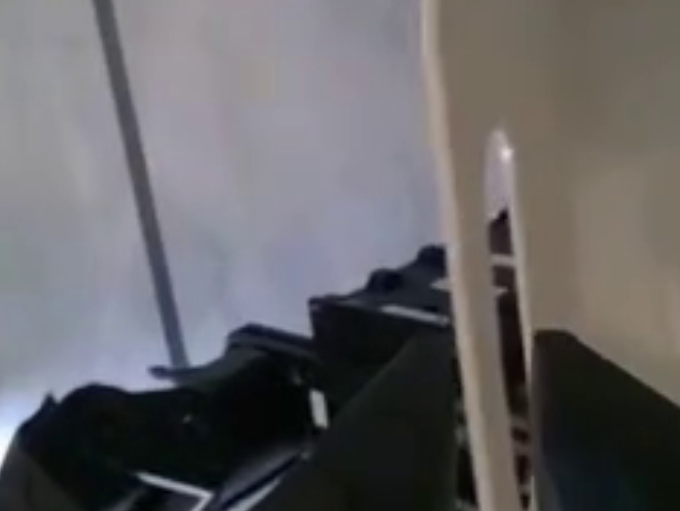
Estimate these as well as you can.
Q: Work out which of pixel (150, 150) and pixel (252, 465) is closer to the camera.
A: pixel (252, 465)
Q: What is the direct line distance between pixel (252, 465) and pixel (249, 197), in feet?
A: 4.8
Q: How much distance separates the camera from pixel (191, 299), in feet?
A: 7.3
